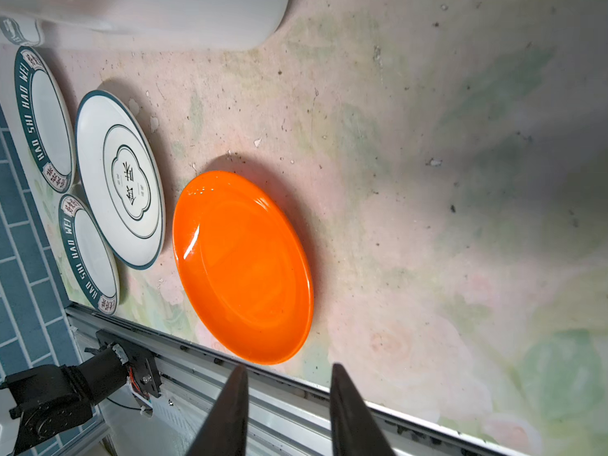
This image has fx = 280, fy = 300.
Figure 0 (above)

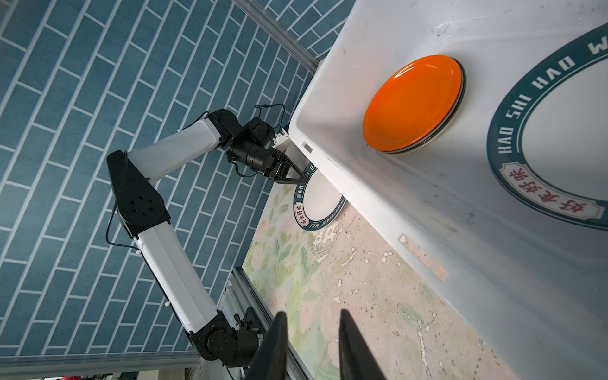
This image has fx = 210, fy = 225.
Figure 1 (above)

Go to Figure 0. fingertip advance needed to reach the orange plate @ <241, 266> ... 5.3 in
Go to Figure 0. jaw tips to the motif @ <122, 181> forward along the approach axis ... 9.6 in
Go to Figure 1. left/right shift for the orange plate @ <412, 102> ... Right: 6.4 in
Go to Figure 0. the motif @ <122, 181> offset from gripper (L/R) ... Left: 7.2 in
